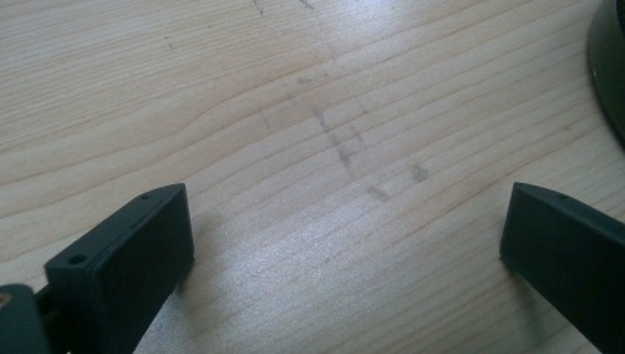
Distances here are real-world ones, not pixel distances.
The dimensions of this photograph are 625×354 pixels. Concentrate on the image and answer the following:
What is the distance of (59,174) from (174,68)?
0.062 metres

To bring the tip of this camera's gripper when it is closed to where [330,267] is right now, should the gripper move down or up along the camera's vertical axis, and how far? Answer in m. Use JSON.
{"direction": "down", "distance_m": 0.023}

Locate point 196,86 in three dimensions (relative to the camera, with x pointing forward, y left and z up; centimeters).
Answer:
(13.6, 4.9, 3.9)

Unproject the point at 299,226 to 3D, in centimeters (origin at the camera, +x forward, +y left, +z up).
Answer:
(11.3, 0.4, -1.7)

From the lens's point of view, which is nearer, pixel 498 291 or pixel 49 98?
pixel 498 291

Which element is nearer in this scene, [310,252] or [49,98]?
[310,252]

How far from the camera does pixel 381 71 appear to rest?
0.456 ft

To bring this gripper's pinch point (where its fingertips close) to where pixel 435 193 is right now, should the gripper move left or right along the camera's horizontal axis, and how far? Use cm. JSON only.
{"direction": "right", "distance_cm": 3.6}

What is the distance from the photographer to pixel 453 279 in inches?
4.17

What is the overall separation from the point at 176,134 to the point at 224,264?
56mm

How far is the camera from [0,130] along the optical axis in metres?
0.127

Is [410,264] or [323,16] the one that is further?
[323,16]

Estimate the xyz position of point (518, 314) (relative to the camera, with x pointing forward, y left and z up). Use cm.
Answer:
(10.2, -6.6, -4.4)

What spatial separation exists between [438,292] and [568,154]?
0.077 meters

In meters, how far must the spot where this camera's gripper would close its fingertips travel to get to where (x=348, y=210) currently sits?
0.006

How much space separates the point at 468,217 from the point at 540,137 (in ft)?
0.158

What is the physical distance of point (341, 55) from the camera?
142 mm

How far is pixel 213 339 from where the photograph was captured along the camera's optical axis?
99 millimetres

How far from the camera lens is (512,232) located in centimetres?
8.8

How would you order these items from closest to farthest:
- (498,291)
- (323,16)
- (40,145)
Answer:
1. (498,291)
2. (40,145)
3. (323,16)

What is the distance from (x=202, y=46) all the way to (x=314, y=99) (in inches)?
2.29

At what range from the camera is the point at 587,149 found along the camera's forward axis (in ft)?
0.409

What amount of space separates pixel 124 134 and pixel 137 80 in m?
0.027

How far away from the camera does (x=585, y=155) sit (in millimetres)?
124

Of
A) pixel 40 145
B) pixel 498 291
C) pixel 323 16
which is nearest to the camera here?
pixel 498 291

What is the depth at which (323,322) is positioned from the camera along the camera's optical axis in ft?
0.331

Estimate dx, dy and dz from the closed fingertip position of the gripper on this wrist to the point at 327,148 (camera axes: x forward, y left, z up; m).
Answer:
(0.011, 0.004, 0.019)
